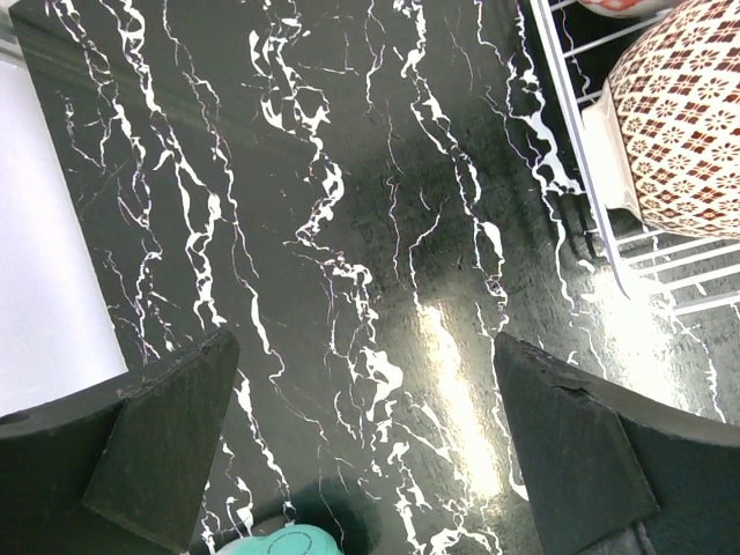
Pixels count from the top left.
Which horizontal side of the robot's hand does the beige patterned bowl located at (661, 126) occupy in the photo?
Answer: right
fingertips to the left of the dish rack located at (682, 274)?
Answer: yes
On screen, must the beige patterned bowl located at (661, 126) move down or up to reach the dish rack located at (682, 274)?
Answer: down
